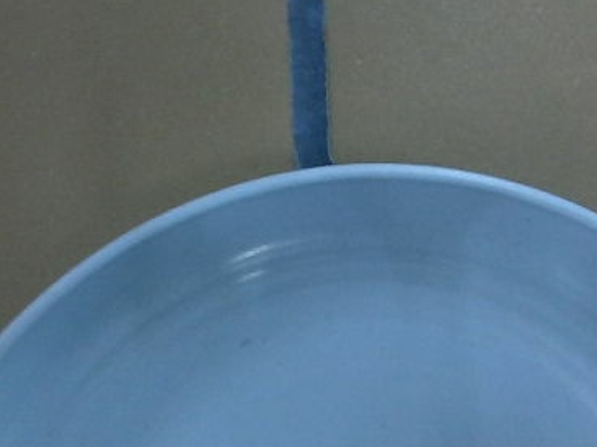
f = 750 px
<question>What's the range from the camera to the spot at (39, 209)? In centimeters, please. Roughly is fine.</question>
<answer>19 centimeters</answer>
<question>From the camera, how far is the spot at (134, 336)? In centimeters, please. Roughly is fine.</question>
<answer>18 centimeters</answer>
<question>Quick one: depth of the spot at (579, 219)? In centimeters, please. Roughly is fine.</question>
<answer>17 centimeters</answer>
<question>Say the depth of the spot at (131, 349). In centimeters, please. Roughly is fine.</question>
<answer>18 centimeters</answer>
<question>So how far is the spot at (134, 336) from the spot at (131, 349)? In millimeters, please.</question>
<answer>3 millimeters</answer>
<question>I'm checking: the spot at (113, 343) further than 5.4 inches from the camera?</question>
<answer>Yes</answer>
